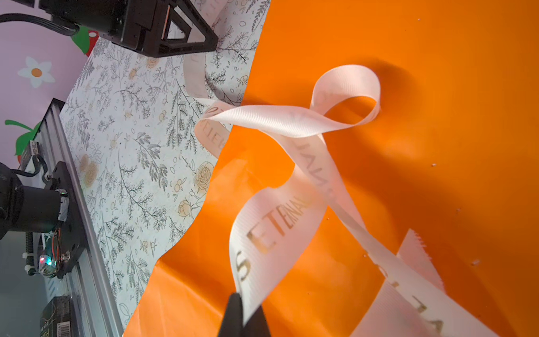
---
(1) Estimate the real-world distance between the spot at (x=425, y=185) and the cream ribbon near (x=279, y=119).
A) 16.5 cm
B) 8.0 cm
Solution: B
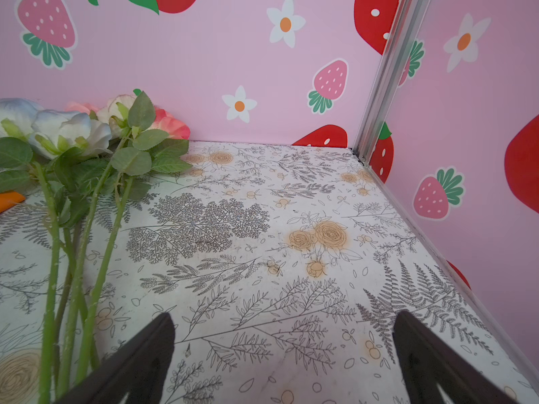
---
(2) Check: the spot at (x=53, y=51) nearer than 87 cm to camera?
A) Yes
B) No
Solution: A
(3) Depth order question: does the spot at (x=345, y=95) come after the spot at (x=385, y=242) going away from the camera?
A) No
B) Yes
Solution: B
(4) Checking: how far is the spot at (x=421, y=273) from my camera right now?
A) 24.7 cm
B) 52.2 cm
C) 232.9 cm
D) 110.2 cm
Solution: A
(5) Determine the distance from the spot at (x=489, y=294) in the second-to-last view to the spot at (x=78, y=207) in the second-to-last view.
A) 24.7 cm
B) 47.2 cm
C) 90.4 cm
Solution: B
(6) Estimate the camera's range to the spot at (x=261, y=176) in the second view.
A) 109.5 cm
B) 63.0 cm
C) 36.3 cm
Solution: C
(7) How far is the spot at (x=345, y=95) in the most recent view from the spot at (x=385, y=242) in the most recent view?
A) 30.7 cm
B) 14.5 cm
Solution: A
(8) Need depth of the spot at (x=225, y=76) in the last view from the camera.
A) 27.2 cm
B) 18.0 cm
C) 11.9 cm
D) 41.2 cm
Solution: D
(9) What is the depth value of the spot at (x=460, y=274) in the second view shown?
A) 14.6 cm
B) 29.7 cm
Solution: B
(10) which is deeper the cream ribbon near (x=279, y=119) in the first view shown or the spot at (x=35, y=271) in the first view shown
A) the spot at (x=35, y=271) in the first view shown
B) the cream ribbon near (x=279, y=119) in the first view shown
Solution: A
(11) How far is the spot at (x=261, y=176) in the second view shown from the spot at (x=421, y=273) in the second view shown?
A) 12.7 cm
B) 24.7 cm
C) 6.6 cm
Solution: B
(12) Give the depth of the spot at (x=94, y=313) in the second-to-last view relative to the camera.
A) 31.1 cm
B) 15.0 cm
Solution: A
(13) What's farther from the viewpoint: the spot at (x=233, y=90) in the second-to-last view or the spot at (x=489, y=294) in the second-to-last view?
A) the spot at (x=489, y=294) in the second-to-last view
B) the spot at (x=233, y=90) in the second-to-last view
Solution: B
